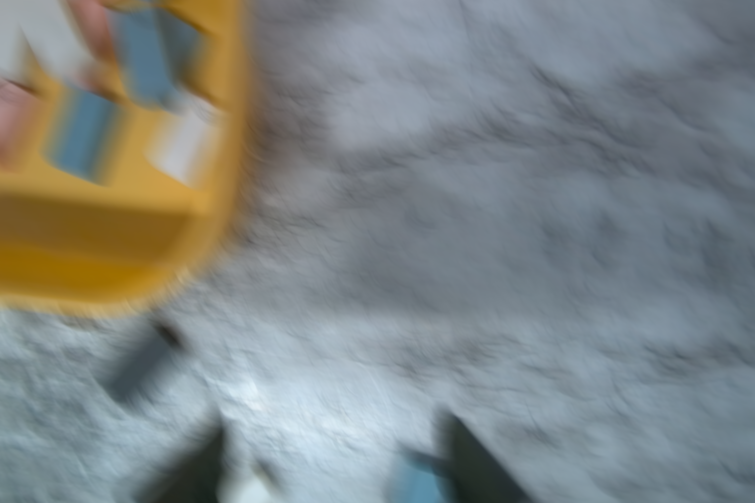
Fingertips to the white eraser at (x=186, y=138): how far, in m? Approx. 0.16 meters.
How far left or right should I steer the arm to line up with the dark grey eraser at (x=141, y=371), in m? Left 0.11 meters.
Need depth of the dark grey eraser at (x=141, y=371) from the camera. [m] Approx. 0.17 meters.
